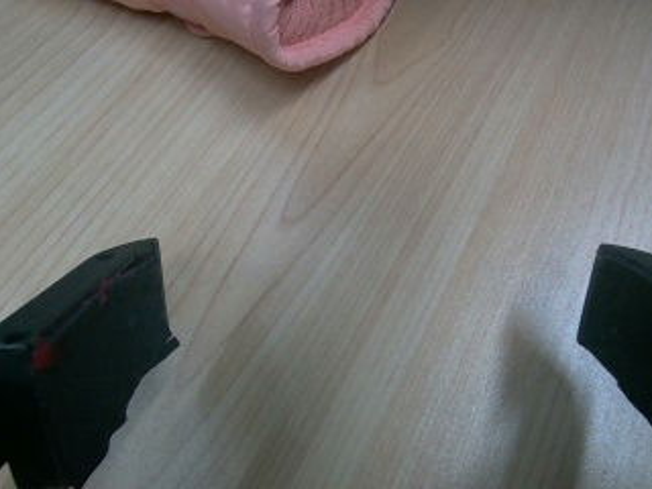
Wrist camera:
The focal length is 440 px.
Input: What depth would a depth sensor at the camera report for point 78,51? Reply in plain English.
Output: The range from the camera to point 78,51 is 169 mm.
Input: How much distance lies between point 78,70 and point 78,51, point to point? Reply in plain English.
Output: As the crow flies, point 78,70 to point 78,51 is 11 mm.
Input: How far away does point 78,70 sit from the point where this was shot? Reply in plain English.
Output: Point 78,70 appears at a camera distance of 164 mm.
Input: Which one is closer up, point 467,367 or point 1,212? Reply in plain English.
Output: Between point 467,367 and point 1,212, the one more in the foreground is point 467,367.
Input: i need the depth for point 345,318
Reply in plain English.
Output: The estimated depth of point 345,318 from the camera is 112 mm.
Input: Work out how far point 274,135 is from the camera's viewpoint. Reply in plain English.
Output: Point 274,135 has a depth from the camera of 142 mm.
